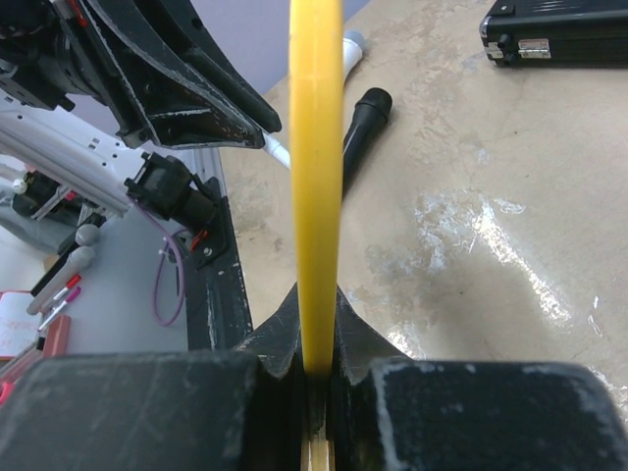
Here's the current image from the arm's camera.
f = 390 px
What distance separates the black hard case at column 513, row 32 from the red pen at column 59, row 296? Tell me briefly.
About 1.007 m.

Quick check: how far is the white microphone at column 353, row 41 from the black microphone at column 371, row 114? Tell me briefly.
Just about 0.199 m.

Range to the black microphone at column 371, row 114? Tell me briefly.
About 0.507 m.

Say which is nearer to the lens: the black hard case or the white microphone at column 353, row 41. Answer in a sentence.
It's the black hard case.

